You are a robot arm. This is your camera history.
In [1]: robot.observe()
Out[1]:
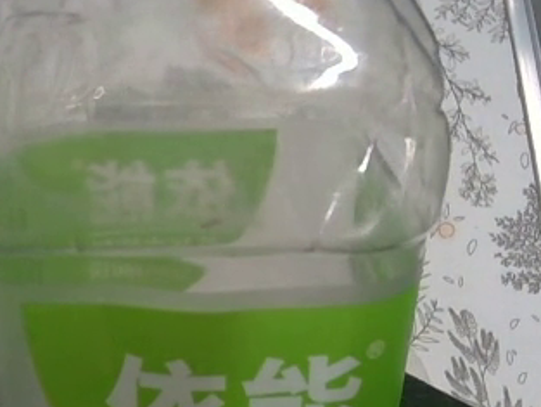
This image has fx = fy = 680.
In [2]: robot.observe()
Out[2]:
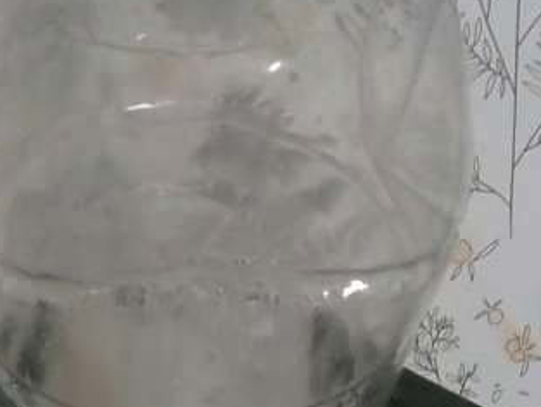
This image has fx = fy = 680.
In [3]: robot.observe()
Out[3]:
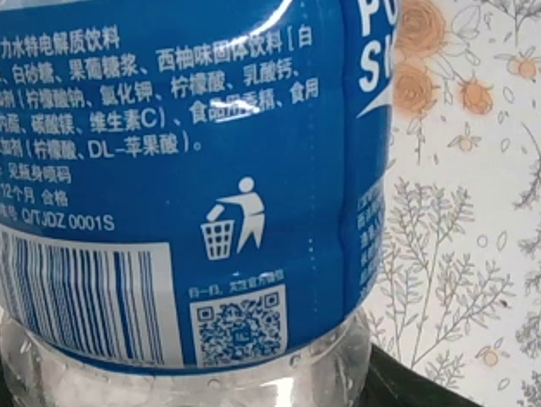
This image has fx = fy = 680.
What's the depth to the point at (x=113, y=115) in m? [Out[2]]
0.279

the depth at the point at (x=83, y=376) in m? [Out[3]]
0.085

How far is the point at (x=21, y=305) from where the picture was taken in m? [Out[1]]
0.065

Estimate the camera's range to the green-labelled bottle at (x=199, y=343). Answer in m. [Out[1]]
0.065

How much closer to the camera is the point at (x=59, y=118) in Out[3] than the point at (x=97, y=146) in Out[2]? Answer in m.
0.207

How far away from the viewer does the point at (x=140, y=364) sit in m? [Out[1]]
0.065

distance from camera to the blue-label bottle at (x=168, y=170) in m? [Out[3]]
0.072

